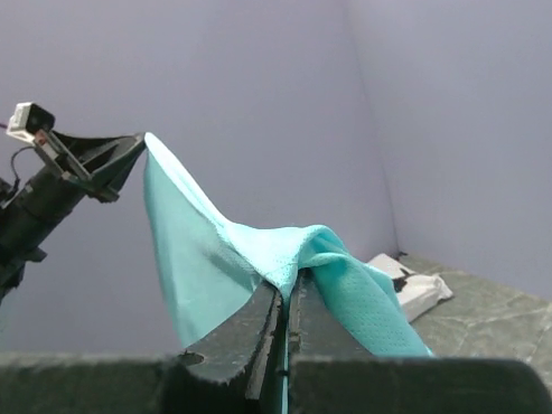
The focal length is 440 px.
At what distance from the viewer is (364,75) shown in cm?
109.4

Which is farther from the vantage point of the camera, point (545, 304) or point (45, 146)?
point (545, 304)

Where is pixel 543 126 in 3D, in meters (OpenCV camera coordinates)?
(0.472, -0.142, 0.745)

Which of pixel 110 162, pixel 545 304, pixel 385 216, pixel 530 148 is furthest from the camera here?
pixel 385 216

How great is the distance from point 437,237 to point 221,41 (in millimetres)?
702

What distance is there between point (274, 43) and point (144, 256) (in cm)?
53.2

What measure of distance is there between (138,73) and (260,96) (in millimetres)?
257

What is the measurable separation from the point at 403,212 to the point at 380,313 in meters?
1.11

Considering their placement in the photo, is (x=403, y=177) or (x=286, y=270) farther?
(x=403, y=177)

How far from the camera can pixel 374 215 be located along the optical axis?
1210 millimetres

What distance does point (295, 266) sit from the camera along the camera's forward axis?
12.9 cm

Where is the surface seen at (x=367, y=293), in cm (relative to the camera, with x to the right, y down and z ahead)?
(2.8, 2.6, 13.0)

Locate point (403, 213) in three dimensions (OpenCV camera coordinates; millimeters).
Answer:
(352, 17, 1195)

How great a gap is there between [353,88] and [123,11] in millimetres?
545

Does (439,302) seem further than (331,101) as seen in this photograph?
No

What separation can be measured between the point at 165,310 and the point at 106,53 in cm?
51.9

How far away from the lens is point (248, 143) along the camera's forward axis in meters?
0.98

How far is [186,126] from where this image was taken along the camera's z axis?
910 mm

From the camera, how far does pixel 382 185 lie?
120.5cm

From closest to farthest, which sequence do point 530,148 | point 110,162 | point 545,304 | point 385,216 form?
point 110,162
point 530,148
point 545,304
point 385,216

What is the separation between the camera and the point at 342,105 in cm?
109.0

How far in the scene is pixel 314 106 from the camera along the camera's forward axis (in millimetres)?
1050

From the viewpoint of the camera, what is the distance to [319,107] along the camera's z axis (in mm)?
1058
